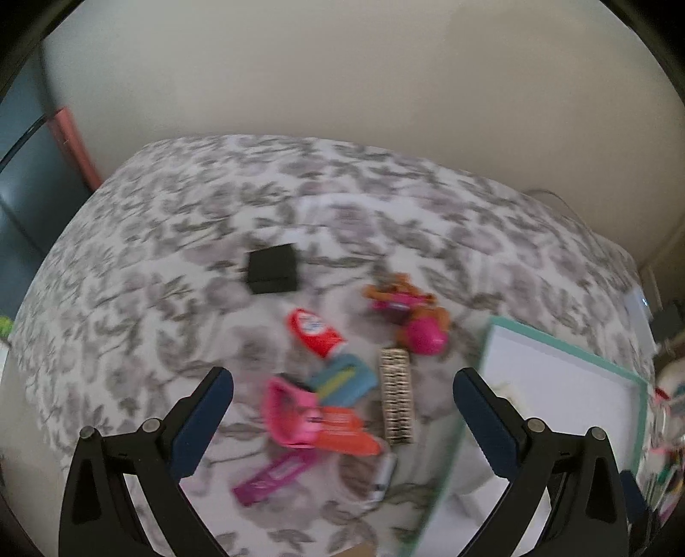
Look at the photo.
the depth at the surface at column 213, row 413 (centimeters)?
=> Around 8.5 cm.
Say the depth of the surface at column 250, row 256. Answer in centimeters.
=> Around 25.4 cm.
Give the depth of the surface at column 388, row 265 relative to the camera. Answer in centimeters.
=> 27.3 cm from the camera.
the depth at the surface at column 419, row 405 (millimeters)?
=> Looks like 202 mm.
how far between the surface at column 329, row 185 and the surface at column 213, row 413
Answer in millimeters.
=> roughly 327 mm
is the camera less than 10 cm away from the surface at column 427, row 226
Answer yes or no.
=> no
